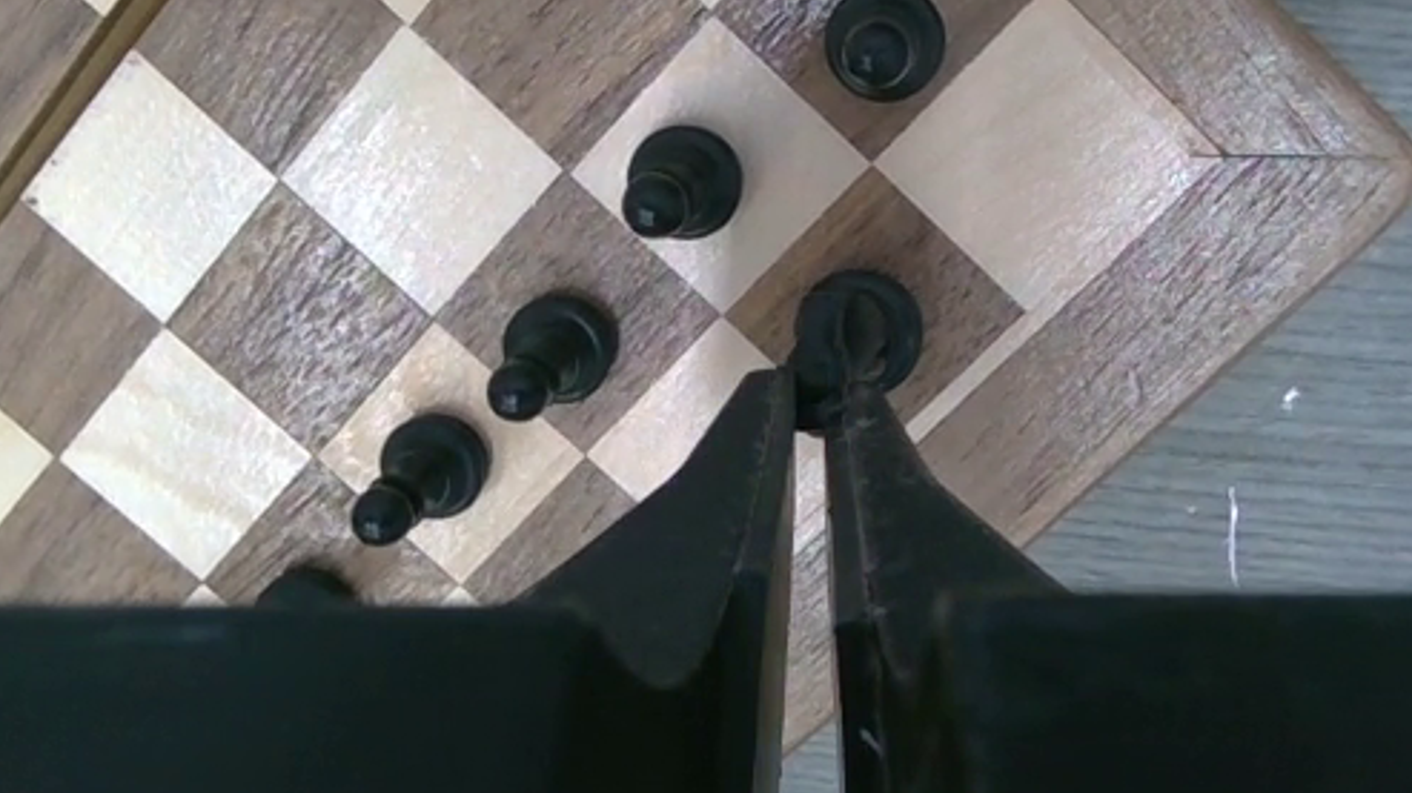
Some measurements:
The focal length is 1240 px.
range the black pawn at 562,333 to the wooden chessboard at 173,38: 7 centimeters
